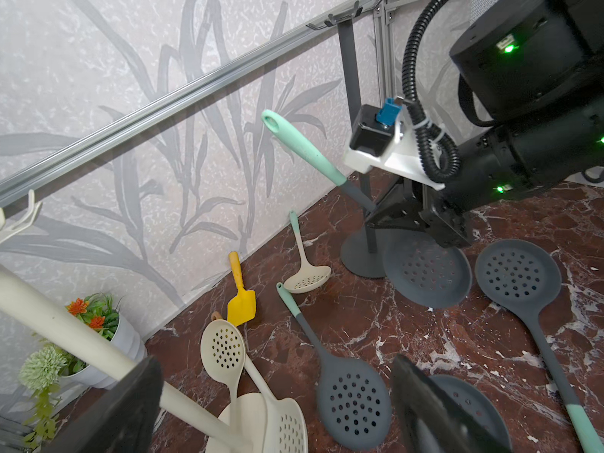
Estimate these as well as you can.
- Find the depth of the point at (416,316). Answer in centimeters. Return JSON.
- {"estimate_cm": 45.5}
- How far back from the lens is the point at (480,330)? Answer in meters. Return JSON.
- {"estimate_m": 0.419}
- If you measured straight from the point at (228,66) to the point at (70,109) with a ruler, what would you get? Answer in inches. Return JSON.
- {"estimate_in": 11.2}
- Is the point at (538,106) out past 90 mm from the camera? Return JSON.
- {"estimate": true}
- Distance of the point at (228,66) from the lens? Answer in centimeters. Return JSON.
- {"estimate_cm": 48.6}
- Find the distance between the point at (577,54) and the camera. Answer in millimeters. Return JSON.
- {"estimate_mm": 167}
